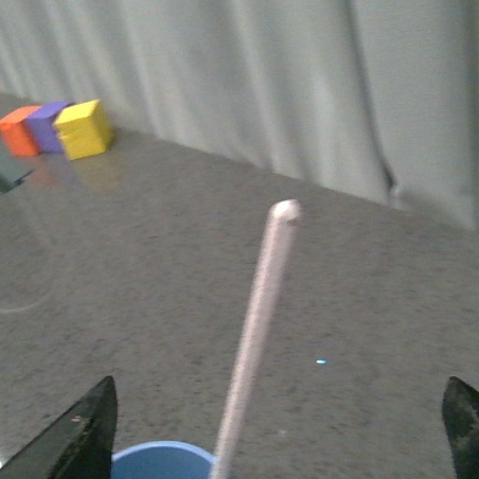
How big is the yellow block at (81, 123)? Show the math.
True size ≈ 7.7 cm
Edge pixels: (74, 105), (93, 154)
Size in the image = √((93 − 74)² + (154 − 105)²) = 53 px
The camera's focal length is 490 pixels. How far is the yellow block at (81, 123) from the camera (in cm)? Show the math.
Depth = focal length × true size ÷ size in the image = 490 × 7.7 ÷ 53 = 71.2 cm
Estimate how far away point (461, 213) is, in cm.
40.9
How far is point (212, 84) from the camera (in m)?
0.551
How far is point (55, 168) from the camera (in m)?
0.755
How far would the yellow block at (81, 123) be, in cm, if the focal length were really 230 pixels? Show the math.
Depth = focal length × true size ÷ size in the image = 230 × 7.7 ÷ 53 = 33.4 cm
